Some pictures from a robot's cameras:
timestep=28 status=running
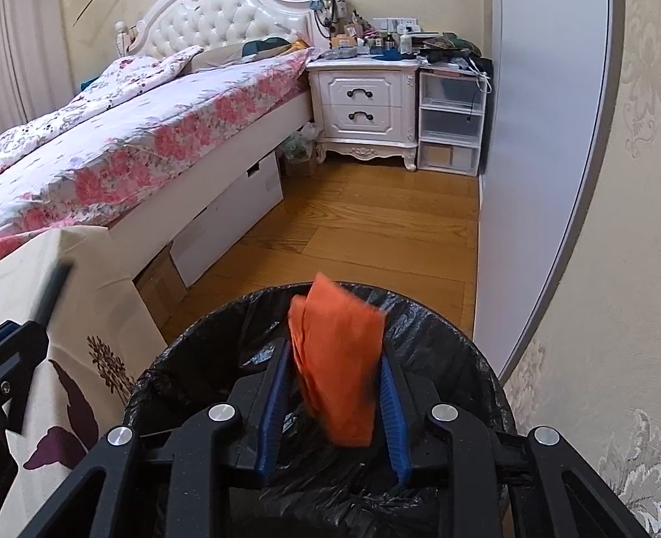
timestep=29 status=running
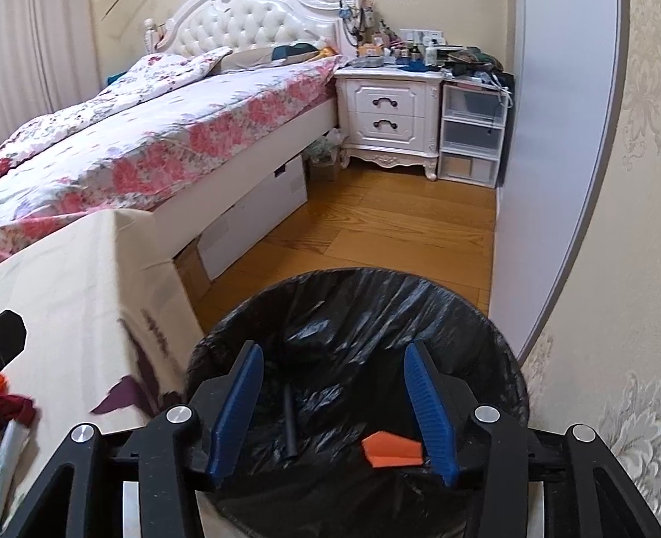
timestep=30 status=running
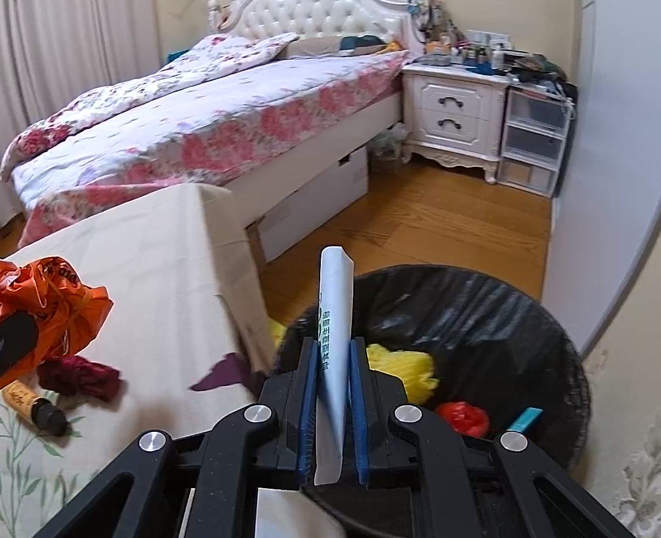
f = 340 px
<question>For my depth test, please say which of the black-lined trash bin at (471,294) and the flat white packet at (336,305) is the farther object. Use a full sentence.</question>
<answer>Between the black-lined trash bin at (471,294) and the flat white packet at (336,305), the object deeper in the scene is the black-lined trash bin.</answer>
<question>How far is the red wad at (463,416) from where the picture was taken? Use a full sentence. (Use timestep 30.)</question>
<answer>From the lens, the red wad at (463,416) is about 27.7 centimetres away.</answer>
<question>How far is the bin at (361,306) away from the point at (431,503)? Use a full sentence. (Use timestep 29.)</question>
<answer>Between the bin at (361,306) and the point at (431,503), the distance is 20.5 centimetres.</answer>
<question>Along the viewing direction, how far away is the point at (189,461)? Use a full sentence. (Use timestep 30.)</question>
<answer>The distance from the camera to the point at (189,461) is 6.5 centimetres.</answer>
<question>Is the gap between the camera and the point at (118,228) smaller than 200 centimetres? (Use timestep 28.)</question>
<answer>Yes.</answer>
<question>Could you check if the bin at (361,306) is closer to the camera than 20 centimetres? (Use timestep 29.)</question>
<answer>No.</answer>
